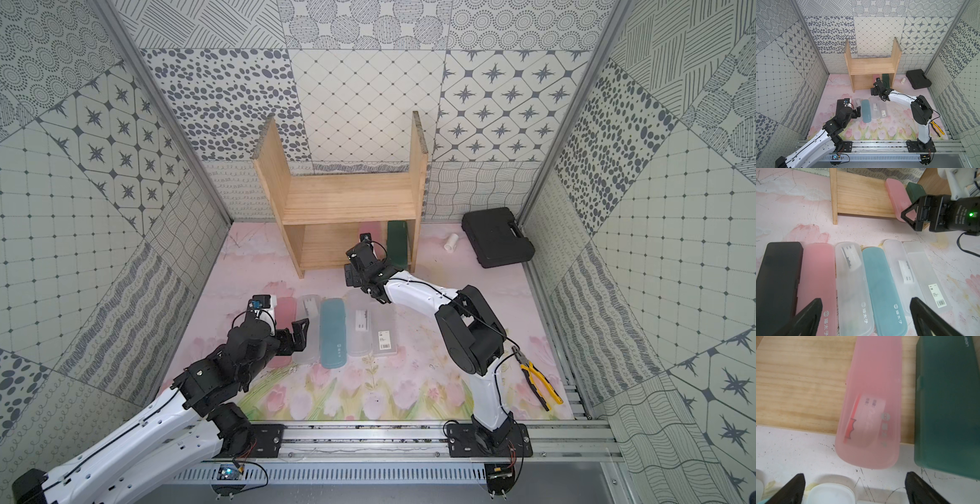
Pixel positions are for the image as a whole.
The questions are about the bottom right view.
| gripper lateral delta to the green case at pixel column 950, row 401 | right by 11.3cm |
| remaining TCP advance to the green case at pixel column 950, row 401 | 6.2cm |
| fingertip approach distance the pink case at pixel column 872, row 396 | 7.7cm |
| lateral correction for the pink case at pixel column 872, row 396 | right |
